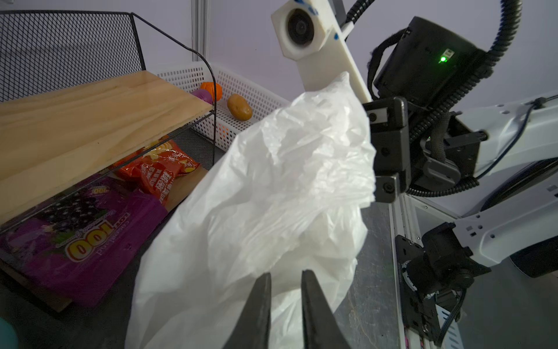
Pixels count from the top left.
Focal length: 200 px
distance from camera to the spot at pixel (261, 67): 0.62 m
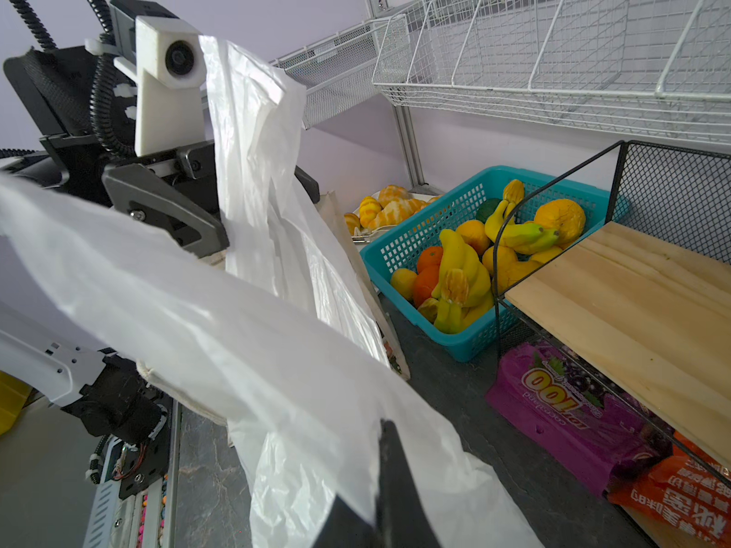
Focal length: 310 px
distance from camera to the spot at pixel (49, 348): 0.42 m
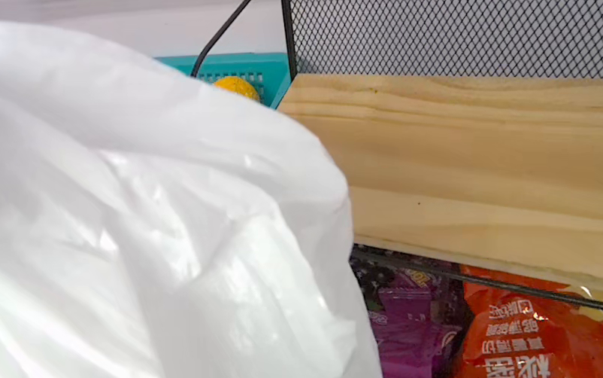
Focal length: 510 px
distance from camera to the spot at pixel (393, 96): 0.38 m
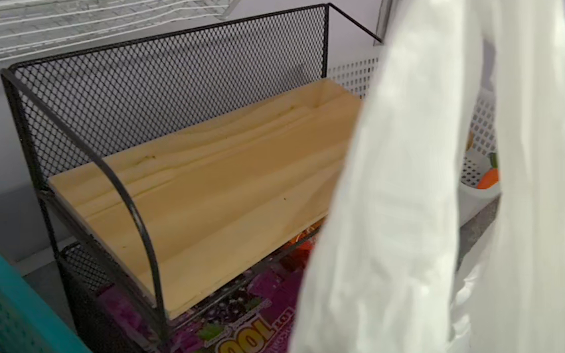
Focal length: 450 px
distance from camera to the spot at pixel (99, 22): 0.32 m
